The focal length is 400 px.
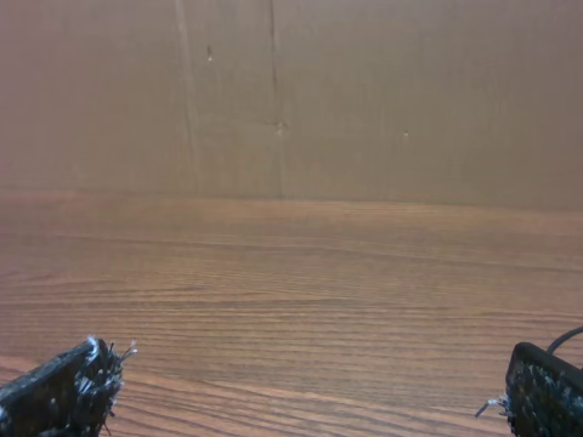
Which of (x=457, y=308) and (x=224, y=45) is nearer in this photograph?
(x=457, y=308)

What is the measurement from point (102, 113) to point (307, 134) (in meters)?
0.348

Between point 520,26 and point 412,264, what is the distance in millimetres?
340

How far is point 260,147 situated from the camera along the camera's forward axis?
2.078 feet

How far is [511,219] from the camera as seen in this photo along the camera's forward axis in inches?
21.52

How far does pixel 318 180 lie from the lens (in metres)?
0.634

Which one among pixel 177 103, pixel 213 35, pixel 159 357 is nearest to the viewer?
pixel 159 357

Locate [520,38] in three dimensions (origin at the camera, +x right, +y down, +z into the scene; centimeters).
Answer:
(29.9, -23.5, 49.0)

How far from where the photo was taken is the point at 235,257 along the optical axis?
495 millimetres

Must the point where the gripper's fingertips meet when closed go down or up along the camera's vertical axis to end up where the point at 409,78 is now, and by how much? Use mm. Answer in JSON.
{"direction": "up", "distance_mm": 231}

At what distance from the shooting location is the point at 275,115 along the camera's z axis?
0.607 metres

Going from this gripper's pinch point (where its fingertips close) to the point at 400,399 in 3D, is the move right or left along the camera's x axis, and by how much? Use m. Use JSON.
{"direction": "right", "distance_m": 0.077}

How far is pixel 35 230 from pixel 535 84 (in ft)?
2.420

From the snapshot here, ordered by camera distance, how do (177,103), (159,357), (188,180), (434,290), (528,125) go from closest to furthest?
(159,357) < (434,290) < (528,125) < (177,103) < (188,180)

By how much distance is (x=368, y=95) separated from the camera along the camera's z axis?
0.563 m

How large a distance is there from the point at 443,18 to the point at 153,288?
49.4 centimetres

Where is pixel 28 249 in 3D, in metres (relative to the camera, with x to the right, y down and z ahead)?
(-0.350, 0.041, 0.546)

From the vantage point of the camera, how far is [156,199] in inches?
26.98

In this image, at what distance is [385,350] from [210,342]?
0.157m

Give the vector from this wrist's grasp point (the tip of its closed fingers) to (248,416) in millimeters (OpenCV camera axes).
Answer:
(-37, 112, 197)

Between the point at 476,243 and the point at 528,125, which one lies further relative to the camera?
the point at 528,125

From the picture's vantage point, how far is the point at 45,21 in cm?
62.8

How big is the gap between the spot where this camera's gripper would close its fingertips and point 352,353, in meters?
0.262

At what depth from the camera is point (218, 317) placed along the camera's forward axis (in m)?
0.395

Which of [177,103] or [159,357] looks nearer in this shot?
[159,357]

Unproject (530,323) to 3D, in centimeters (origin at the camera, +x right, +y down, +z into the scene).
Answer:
(22.4, 9.9, 35.4)

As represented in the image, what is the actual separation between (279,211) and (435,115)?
26.9 cm
